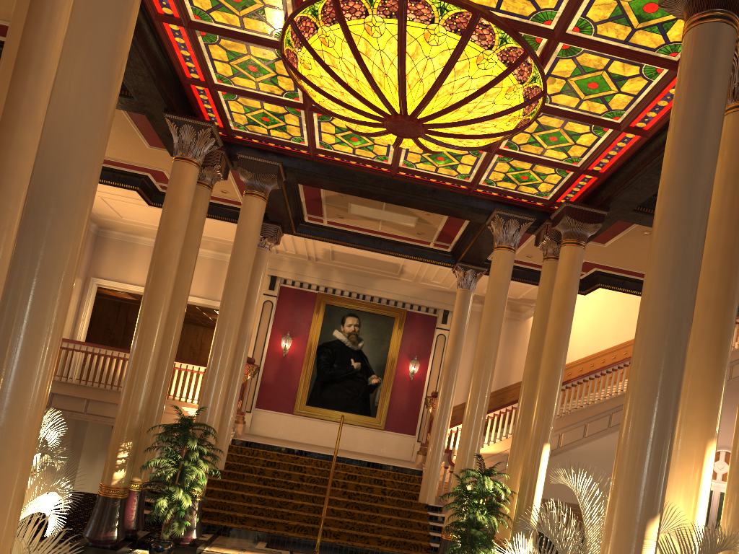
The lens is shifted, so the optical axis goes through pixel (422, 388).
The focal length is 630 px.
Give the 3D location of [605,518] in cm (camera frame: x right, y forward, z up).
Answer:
(126, 418, -86)

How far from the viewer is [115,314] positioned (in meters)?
19.2

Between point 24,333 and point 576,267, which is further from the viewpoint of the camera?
point 576,267

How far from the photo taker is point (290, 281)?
688 inches

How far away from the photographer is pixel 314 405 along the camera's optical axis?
1732cm

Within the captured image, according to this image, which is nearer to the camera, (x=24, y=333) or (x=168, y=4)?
(x=24, y=333)

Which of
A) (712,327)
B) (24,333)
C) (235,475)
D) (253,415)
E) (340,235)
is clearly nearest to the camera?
(24,333)

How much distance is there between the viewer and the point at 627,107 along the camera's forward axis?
6.92m

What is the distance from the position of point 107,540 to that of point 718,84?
26.7 feet

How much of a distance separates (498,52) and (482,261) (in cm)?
661

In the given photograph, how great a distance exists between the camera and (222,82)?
26.0 feet

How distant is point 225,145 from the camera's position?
31.4 feet

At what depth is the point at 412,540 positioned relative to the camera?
37.9 feet

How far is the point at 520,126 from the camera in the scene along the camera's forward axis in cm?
738

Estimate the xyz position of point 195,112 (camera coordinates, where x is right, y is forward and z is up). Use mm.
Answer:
(-3197, 8813, 3886)

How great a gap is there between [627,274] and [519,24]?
7755 millimetres

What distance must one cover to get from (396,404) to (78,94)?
14151 millimetres

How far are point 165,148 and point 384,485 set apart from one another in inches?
294

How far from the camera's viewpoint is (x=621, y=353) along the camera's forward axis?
61.5 feet

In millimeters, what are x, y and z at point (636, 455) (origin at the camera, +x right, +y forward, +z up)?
(1413, 4051, -431)

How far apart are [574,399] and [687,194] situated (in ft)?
48.2

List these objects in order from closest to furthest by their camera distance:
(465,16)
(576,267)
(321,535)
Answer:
(465,16)
(576,267)
(321,535)

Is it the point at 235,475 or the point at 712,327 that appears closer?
the point at 712,327
